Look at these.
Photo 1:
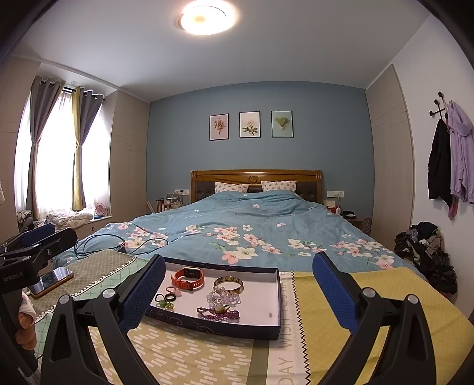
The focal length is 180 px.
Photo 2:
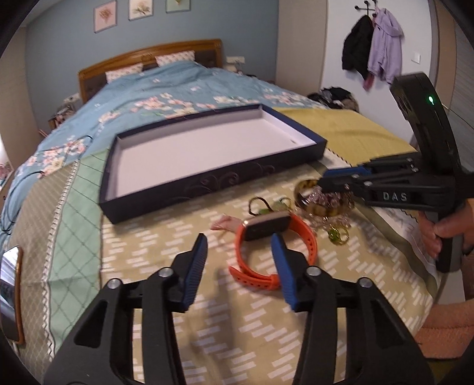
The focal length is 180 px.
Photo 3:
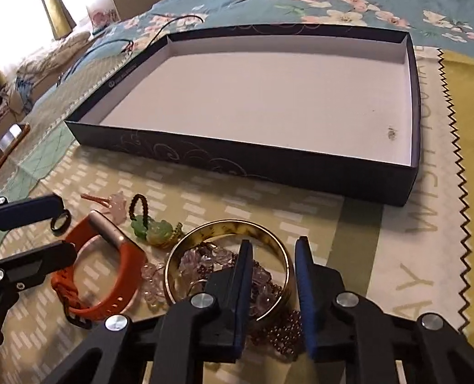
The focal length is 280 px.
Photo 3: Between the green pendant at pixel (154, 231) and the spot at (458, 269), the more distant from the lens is the green pendant at pixel (154, 231).
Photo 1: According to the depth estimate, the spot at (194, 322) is twenty-two centimetres from the camera.
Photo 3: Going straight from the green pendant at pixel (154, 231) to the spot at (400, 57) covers twenty-six centimetres.
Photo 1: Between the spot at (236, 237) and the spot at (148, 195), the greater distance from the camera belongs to the spot at (148, 195).
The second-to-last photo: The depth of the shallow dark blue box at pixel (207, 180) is eighteen centimetres.
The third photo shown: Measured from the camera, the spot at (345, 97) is twenty centimetres away.
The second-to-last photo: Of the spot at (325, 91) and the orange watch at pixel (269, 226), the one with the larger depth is the spot at (325, 91).
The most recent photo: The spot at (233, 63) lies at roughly twenty-eight centimetres from the camera.
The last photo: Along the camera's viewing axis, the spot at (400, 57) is twenty-one centimetres out.
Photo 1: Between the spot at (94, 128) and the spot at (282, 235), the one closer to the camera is the spot at (282, 235).
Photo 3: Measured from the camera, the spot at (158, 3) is one hundred nine centimetres away.
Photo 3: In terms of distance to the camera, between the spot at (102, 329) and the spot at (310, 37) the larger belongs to the spot at (310, 37).
